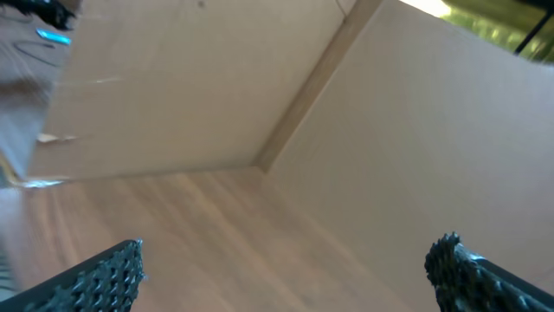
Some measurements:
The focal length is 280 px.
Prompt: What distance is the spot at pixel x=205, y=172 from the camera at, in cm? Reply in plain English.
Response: I'd say 90.1 centimeters.

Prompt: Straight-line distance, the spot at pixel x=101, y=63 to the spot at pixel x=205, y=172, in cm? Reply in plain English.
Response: That's roughly 46.5 centimeters.

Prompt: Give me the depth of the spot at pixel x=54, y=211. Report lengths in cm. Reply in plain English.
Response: 51.3 centimeters or so.

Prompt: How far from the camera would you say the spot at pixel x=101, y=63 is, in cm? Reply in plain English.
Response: Maybe 49.8 centimeters.

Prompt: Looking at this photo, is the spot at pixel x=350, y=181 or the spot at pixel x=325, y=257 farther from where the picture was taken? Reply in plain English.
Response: I'd go with the spot at pixel x=350, y=181.

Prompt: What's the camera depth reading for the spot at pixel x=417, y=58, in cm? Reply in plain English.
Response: The camera is 88.1 centimeters from the spot at pixel x=417, y=58.

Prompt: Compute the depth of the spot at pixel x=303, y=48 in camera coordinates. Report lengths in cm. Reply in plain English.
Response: 93.6 centimeters from the camera.

